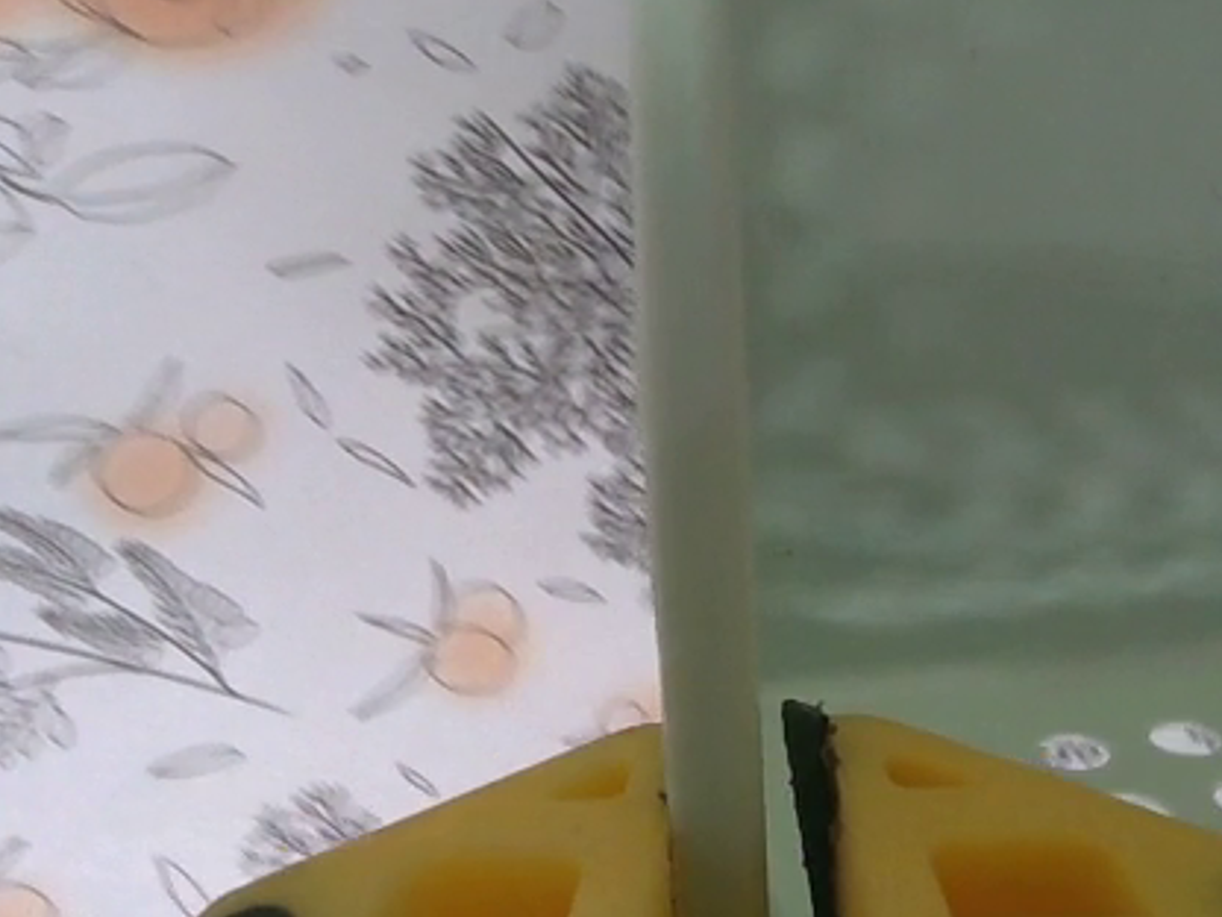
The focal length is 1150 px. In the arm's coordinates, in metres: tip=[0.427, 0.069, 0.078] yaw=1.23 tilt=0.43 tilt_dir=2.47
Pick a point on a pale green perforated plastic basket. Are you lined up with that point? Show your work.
Pale green perforated plastic basket: pixel (1155, 98)
Where the gripper would land: (757, 771)
Error right in the image ≈ 0.065 m
Error up in the image ≈ 0.065 m
Image right, in the arm's axes = (cos(yaw), sin(yaw)) = (cos(1.23), sin(1.23)) = (0.334, 0.942)
Image up, in the arm's axes = (-sin(yaw), cos(yaw)) = (-0.942, 0.334)
Move = error right × image right + error up × image up = 0.065 × (0.334, 0.942) + 0.065 × (-0.942, 0.334) = (-0.040, 0.083) m
Target = tip + move = (0.427, 0.069) + (-0.040, 0.083) = (0.387, 0.152) m
Length of the move = √((-0.040)² + 0.083²) = 0.092 m
Lined up (within 0.02 m)? 0.092 ≥ 0.02, so no
